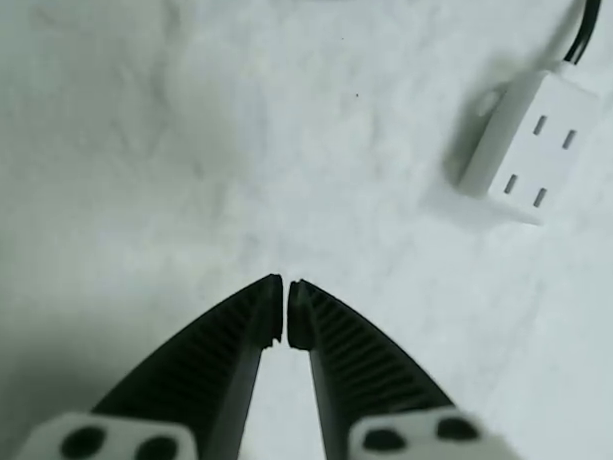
dist the outlet socket near (531, 151) to pixel (578, 280) - 67 mm
range to the outlet socket near (531, 151) - 156 mm
pixel (365, 447) camera depth - 73 mm
